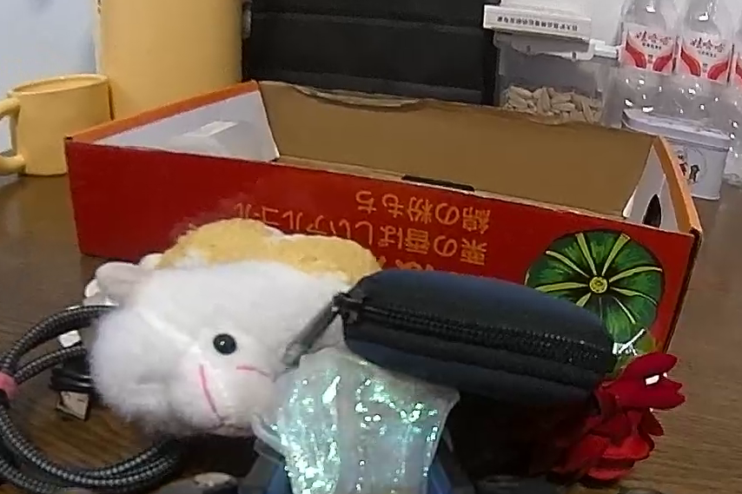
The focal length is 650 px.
Along the image's vertical axis, the red fabric flower @ (599,447) is displaced from the dark zip pouch @ (507,341) in this direction: down.
The dark zip pouch @ (507,341) is offset from the shiny plastic wrap @ (353,427), in the camera's directions, by 3.6 centimeters right, 1.7 centimeters up and 1.4 centimeters forward.
Which way the red fabric flower @ (599,447) moves to reach the shiny plastic wrap @ (353,427), left or right in the image: left.
